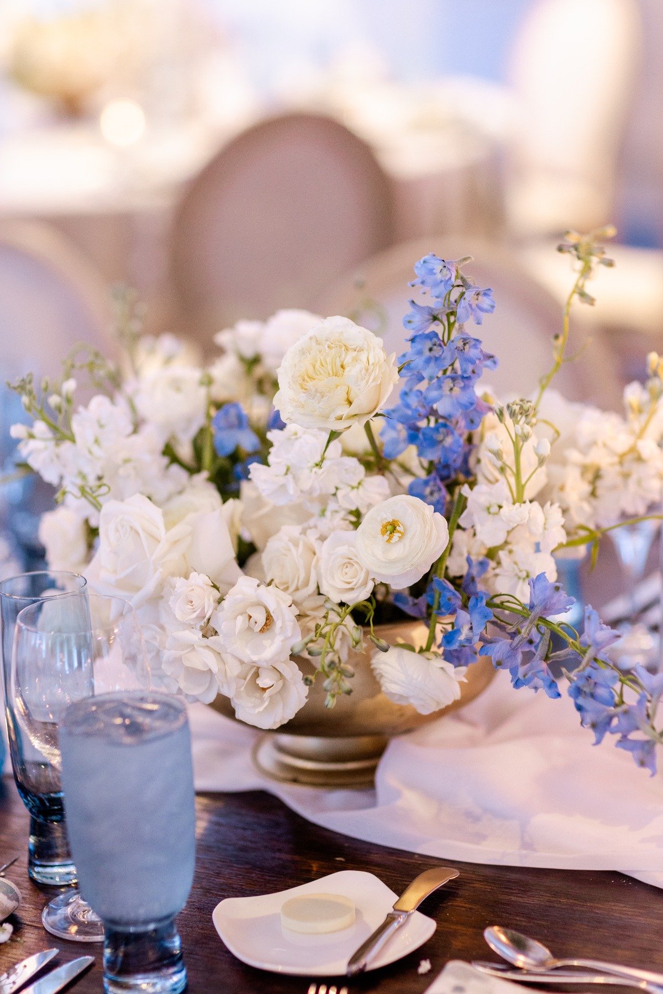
[request] Tell me the distance between the clear drinking glass at (63, 678) and the butter knife at (399, 915). Use feet.
[reply] roughly 0.9 ft
[request] Is the butter knife at (399, 915) at less than 2 ft from the camera? Write 1 for yes and 0 for no.
[reply] 0
[request] Find the distance between the point at (98, 434) and the butter pat at (317, 914). Use feet.
[reply] roughly 1.5 ft
[request] What's the depth of the butter pat at (317, 914) in this frame (feet)?
[reply] roughly 3.9 ft
[request] Estimate the real-world distance between the point at (657, 818) and the gold footed bowl at (351, 720). Use feet.
[reply] roughly 0.8 ft
[request] the camera and the gold footed bowl at (351, 720) less than 10 ft apart? Write 1 for yes and 0 for no.
[reply] 1
[request] quick check: the point at (69, 659) or the point at (98, 434) closer to cam?
[reply] the point at (69, 659)
[request] Work out how far the white plate at (315, 951) is from the point at (69, 659). Use feet.
[reply] roughly 0.9 ft
